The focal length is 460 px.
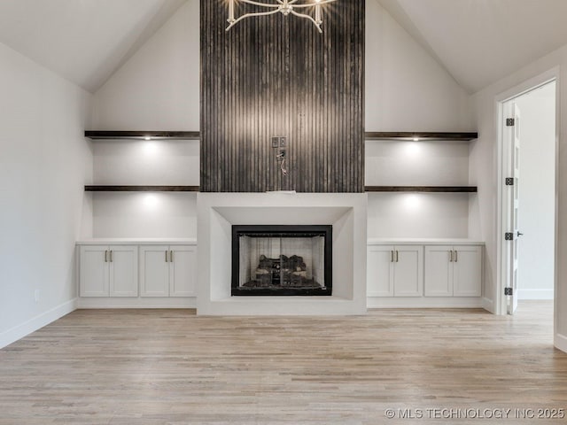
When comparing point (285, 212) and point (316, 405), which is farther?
point (285, 212)

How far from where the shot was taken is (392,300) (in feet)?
18.3

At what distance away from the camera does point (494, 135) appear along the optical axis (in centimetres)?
529

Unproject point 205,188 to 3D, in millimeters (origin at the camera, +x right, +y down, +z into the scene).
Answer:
(-938, -291, 5445)

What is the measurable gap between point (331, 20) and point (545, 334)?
13.7ft

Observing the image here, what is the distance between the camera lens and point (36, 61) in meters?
4.46

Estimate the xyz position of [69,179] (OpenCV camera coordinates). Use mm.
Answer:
(-2454, -381, 5223)

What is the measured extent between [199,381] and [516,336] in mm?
3052

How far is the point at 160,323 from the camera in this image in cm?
482

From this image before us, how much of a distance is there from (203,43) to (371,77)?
2148 mm

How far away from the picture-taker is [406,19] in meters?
5.46

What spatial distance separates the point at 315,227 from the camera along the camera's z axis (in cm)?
555

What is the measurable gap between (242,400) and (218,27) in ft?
14.2

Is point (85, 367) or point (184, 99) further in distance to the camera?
point (184, 99)

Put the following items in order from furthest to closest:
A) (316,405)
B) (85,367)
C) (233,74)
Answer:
(233,74), (85,367), (316,405)

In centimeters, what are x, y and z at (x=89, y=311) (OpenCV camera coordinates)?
(-228, 116, 536)

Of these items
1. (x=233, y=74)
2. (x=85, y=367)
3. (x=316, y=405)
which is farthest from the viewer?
(x=233, y=74)

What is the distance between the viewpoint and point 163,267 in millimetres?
5449

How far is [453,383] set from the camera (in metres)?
3.19

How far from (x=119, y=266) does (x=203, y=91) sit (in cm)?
232

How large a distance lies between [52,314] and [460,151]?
17.2ft

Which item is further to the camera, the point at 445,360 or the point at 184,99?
the point at 184,99

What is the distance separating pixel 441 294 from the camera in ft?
18.2
